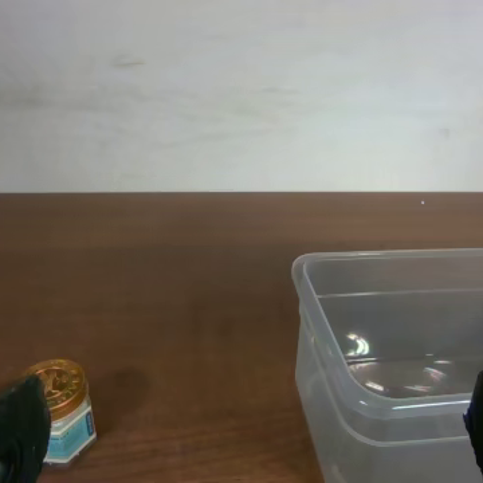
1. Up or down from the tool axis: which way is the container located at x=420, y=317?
down
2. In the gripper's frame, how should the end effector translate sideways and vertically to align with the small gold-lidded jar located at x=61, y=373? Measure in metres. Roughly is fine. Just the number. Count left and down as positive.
[0.12, 0.11]
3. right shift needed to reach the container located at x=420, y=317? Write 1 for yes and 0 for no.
1
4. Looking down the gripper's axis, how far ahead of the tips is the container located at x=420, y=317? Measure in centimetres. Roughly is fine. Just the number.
20
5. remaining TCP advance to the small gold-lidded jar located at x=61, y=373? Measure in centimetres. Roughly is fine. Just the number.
12
